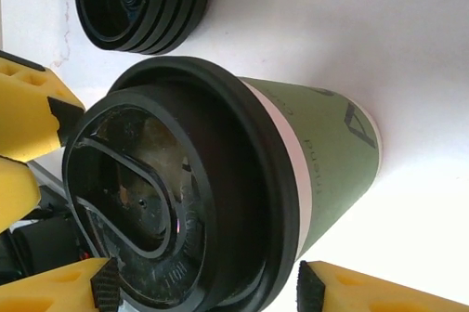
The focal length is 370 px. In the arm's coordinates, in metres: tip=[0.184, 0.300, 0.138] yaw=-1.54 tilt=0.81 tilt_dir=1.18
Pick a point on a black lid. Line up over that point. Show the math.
Black lid: at (117, 9)
Where the gripper would land: (209, 277)
Error right in the image ≈ -0.167 m
Error up in the image ≈ 0.101 m
Image right, in the arm's axes = (cos(yaw), sin(yaw)) = (cos(-1.54), sin(-1.54)) = (0.031, -1.000)
Image up, in the arm's axes = (-sin(yaw), cos(yaw)) = (1.000, 0.031)
Move = error right * image right + error up * image up = -0.167 * (0.031, -1.000) + 0.101 * (1.000, 0.031) = (0.096, 0.170) m
Goal = tip + move = (0.184, 0.300) + (0.096, 0.170) = (0.280, 0.470) m
Distance to move = sqrt(0.096^2 + 0.170^2) = 0.195 m
Lined up before moving (within 0.02 m)? 0.195 >= 0.02, so no
